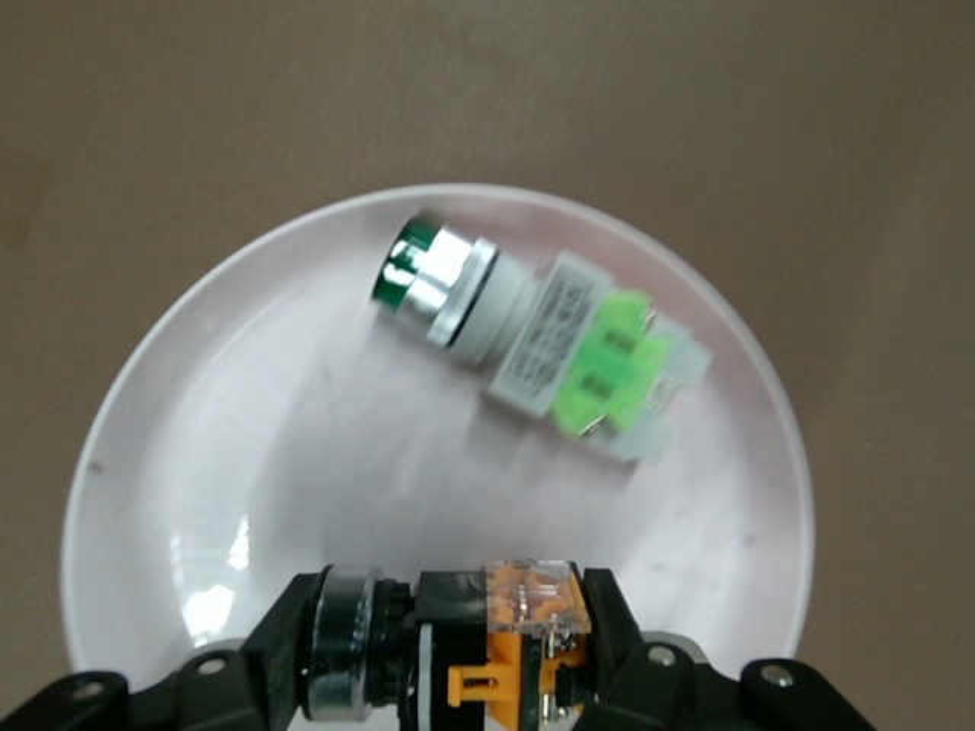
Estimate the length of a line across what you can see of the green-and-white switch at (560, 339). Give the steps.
Real size ≈ 7.7 cm
Endpoints: (390, 248), (668, 397)
Size in the image = √((668 − 390)² + (397 − 248)²) = 315 px
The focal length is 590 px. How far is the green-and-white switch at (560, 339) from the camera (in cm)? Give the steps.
Distance from the camera = focal length × real size ÷ size in the image = 590 × 7.7 ÷ 315 = 14.4 cm
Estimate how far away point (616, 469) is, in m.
0.167
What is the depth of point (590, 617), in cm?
13.6
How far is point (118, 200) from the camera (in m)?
0.148
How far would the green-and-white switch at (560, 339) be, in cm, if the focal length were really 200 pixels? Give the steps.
Distance from the camera = focal length × real size ÷ size in the image = 200 × 7.7 ÷ 315 = 4.9 cm
